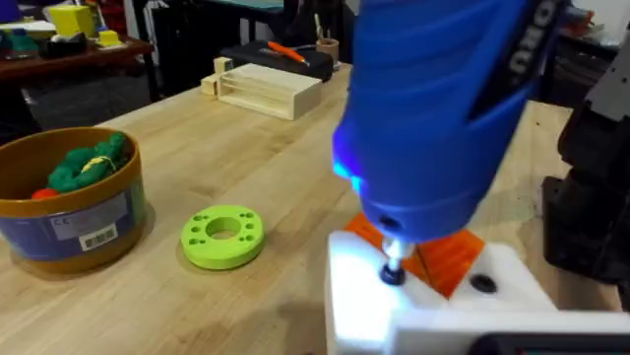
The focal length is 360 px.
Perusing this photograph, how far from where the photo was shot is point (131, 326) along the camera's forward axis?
1.007 ft

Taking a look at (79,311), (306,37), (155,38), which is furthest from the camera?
(155,38)

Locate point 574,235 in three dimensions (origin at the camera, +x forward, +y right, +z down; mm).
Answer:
(426, 312, 64)

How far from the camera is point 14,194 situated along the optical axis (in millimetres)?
362

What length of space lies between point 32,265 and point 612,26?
259.0cm

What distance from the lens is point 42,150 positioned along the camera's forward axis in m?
0.39

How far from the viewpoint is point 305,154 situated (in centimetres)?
57.4

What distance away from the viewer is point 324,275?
1.201ft

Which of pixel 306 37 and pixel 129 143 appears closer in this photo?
pixel 129 143

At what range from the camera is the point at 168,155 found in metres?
0.55

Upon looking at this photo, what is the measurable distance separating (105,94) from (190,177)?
9.914 ft

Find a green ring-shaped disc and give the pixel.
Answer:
[223, 237]

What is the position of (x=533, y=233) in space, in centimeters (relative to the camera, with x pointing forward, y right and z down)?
(44.3, 27.3, 6.4)

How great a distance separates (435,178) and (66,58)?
1527mm

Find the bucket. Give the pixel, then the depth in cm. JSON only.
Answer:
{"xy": [68, 201], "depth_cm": 29.7}

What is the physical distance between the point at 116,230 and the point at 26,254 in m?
0.07

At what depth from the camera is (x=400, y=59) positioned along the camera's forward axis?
92 mm

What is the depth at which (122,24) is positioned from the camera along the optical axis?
337.8 centimetres

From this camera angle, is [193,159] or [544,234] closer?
[544,234]
